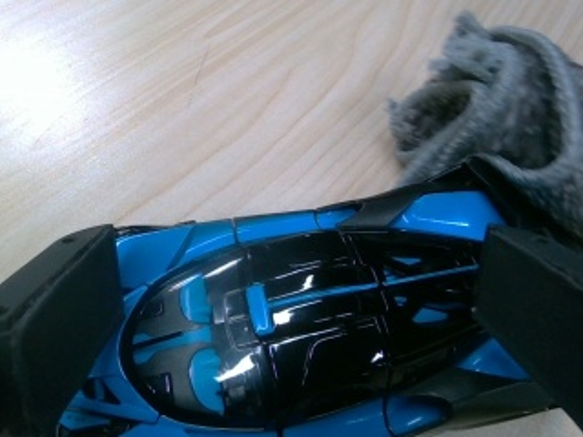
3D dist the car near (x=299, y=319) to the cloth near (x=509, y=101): 9.5 cm.
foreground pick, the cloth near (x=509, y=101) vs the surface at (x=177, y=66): The cloth near (x=509, y=101).
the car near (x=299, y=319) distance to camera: 8.7 cm.
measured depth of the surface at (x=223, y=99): 17.1 cm.
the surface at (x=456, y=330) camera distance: 9.8 cm.
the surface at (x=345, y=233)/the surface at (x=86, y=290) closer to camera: The surface at (x=86, y=290).
